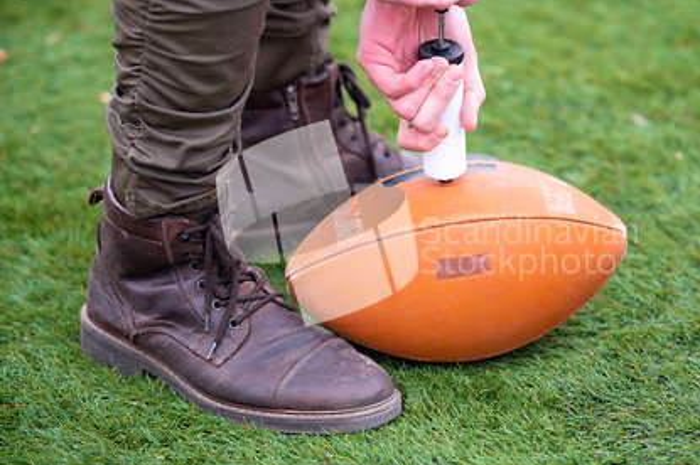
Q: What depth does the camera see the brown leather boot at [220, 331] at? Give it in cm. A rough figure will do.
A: 82 cm.
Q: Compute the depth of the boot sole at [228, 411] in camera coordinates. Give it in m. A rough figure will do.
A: 0.81 m.
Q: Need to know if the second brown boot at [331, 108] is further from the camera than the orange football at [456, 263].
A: Yes.
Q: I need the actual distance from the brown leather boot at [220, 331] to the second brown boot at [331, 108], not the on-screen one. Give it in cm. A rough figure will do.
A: 28 cm.
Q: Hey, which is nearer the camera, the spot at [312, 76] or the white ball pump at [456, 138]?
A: The white ball pump at [456, 138].
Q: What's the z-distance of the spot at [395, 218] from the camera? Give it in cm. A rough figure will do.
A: 83 cm.
